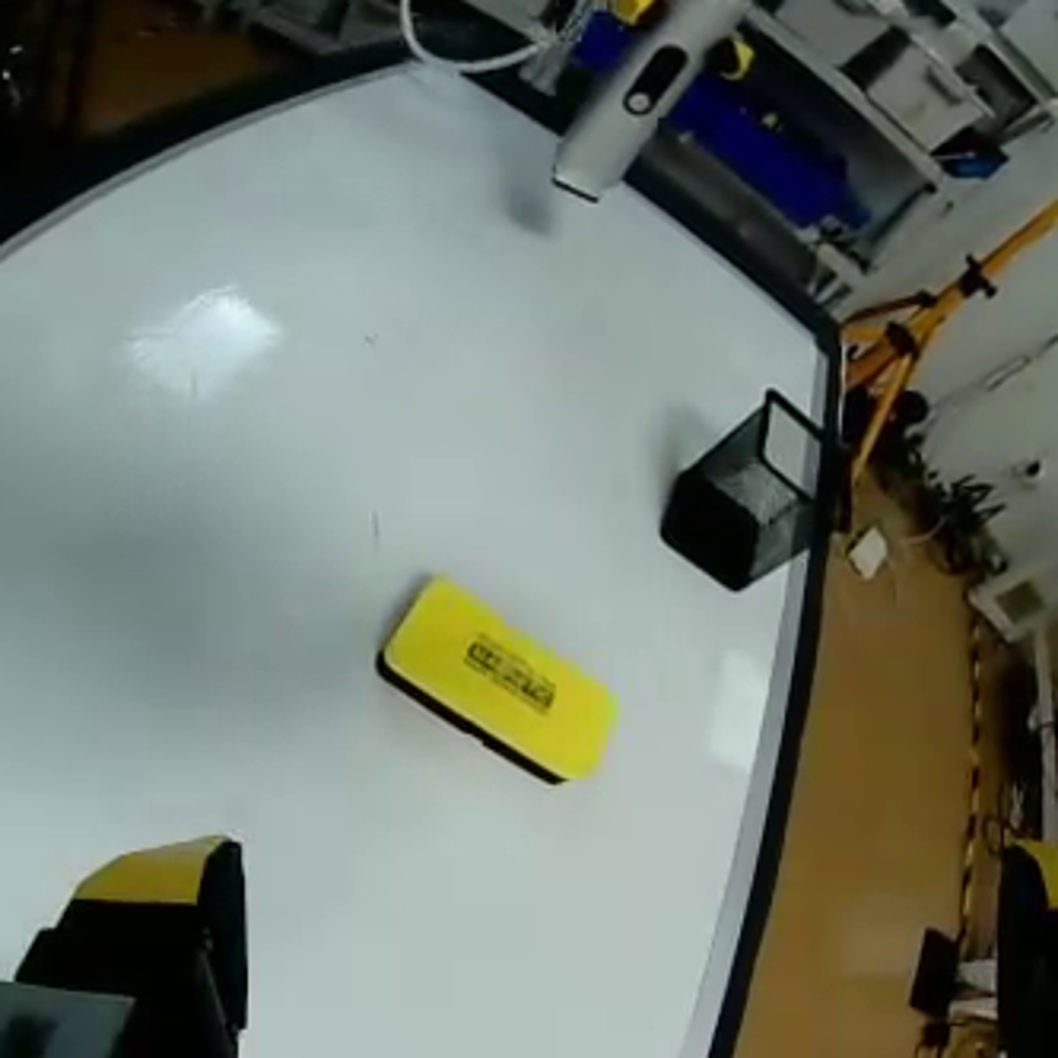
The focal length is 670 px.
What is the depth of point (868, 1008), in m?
1.299
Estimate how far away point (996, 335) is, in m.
2.191
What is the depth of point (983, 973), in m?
1.434
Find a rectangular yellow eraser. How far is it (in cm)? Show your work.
Location: (455, 659)
Edges: (402, 619), (601, 751)
Size in pixels = sqrt((601 - 402)**2 + (751 - 619)**2) = 239 px
Real size ~ 10.9 cm
Distance from the camera = focal length * real size / size in pixels = 670 * 10.9 / 239 = 30.6 cm
